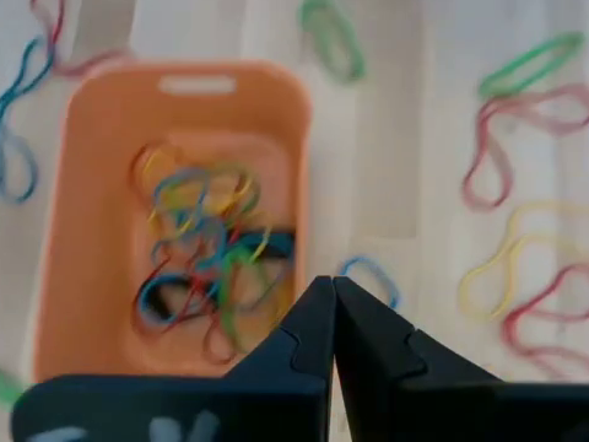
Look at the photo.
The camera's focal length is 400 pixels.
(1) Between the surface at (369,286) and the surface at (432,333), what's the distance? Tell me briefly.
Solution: Close to 2.0 in.
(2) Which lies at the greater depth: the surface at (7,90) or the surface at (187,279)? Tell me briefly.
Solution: Probably the surface at (7,90).
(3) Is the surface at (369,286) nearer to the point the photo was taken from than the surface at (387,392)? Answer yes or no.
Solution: No.
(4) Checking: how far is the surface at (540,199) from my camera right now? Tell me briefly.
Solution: 11.2 in or so.
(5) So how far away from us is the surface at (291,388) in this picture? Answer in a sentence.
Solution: It's roughly 1.4 in from the lens.
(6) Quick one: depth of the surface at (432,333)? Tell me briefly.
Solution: Depth: 10.7 in.
